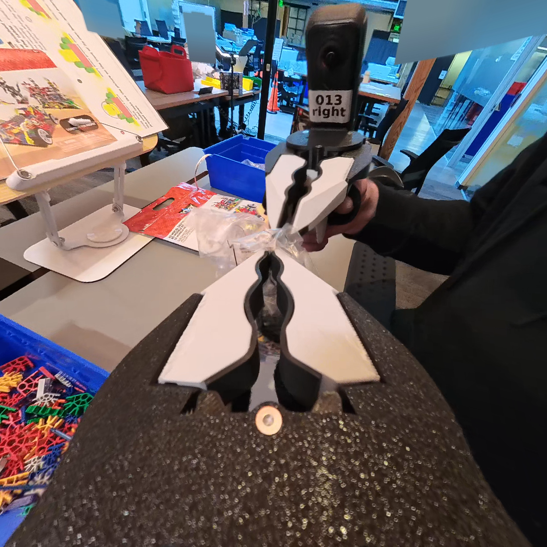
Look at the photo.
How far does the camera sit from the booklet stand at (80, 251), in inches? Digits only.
17.3
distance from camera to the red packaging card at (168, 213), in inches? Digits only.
21.7
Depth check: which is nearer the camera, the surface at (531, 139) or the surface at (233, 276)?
surface at (233, 276)
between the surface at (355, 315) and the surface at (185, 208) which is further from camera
surface at (185, 208)
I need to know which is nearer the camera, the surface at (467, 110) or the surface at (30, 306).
surface at (30, 306)
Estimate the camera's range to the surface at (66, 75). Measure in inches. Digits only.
14.3
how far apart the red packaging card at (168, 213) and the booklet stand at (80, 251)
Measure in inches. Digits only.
7.6
